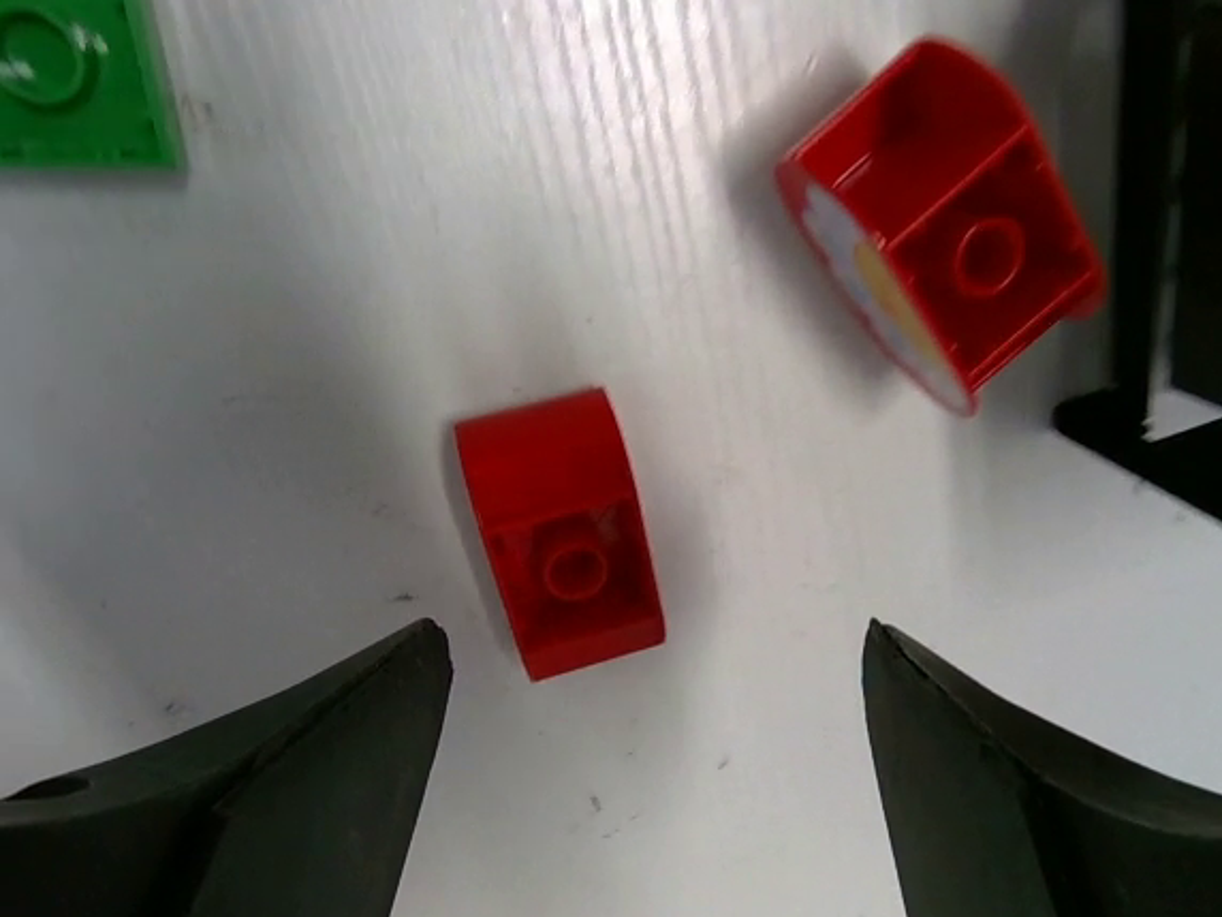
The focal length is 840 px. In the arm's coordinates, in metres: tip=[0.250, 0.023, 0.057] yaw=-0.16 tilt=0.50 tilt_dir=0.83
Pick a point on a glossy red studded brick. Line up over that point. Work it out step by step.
Glossy red studded brick: pixel (547, 471)
Where the gripper would land: (615, 544)
Offset right in the image ≈ -0.013 m
Offset up in the image ≈ 0.018 m
Image right, in the arm's axes = (cos(yaw), sin(yaw)) = (cos(-0.16), sin(-0.16)) = (0.987, -0.159)
Image up, in the arm's axes = (-sin(yaw), cos(yaw)) = (0.159, 0.987)
Move = offset right × image right + offset up × image up = -0.013 × (0.987, -0.159) + 0.018 × (0.159, 0.987) = (-0.010, 0.020) m
New position = tip + move = (0.250, 0.023) + (-0.010, 0.020) = (0.240, 0.043) m
Length of the move = √((-0.010)² + 0.020²) = 0.022 m
Already lined up (within 0.02 m)? 0.022 ≥ 0.02, so no
